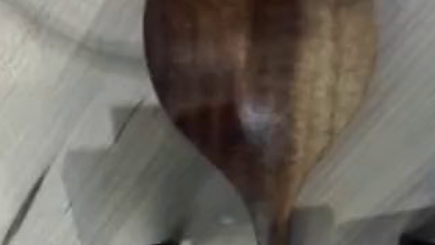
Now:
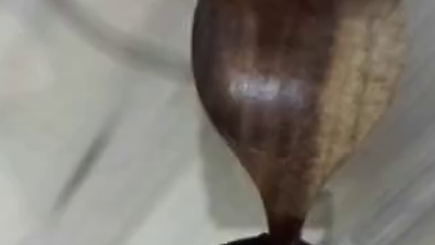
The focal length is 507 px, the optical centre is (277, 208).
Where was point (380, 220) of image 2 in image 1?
[363, 243]
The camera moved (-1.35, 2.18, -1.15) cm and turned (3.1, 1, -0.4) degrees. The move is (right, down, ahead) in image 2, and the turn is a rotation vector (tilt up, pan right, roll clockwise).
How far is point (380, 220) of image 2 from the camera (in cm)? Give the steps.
In image 1: (363, 243)
Lens distortion: small
With the camera's turn undone = (363, 243) rotated by (-3.1, -1, 0.4) degrees = (354, 271)
Disparity in y = 271 - 220 = 51 px
Pixels from centre = 271 - 208 = 63 px
Depth = (focal length * move down - pixels from centre * move ahead) / disparity = (507 * 2.18 - 63 * (-1.15)) / 51 = (1105.26 - (-72.45)) / 51 = 1177.71 / 51 = 23.1 cm
